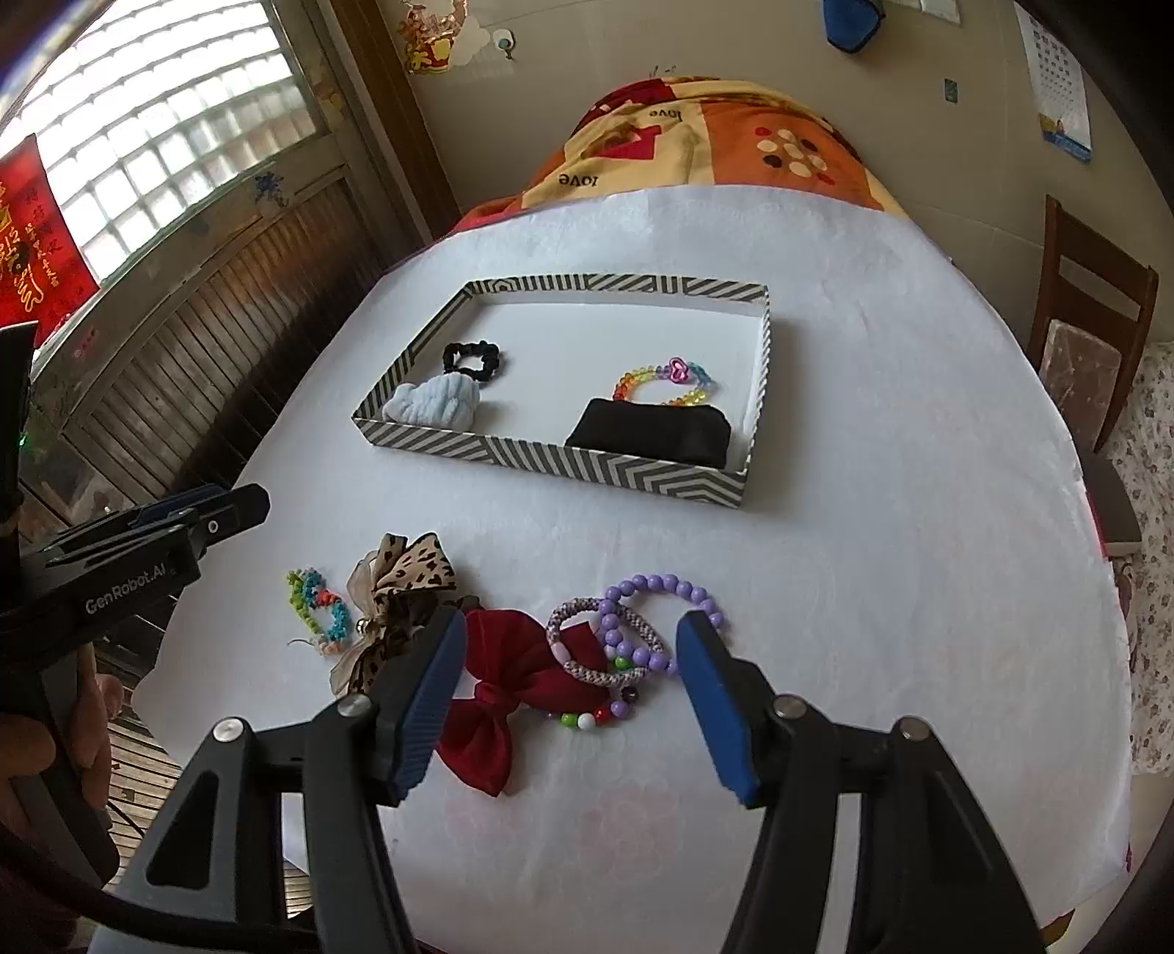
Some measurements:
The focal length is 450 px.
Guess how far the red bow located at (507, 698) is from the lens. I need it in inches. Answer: 8 in
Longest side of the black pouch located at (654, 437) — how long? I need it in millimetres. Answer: 104 mm
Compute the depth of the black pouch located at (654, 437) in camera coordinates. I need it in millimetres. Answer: 284 mm
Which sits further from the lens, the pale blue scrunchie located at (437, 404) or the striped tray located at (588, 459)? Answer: the pale blue scrunchie
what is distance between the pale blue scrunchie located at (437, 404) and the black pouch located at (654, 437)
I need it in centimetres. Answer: 17 cm
